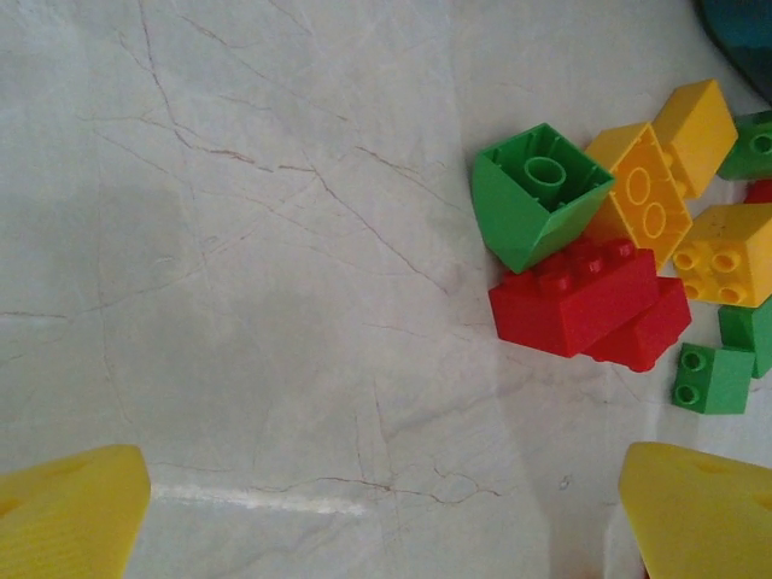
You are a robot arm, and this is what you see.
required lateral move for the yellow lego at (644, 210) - right
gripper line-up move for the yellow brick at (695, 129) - 12.7 cm to the right; 4.8 cm up
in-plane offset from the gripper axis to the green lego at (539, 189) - 4.9 cm to the right; 3.7 cm up
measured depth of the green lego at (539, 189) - 14.5 cm
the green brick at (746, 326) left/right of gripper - right
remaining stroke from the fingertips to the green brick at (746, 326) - 13.3 cm
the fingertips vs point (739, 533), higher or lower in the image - higher
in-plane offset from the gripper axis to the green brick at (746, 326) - 18.2 cm to the right; 4.6 cm down
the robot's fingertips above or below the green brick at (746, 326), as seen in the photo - below
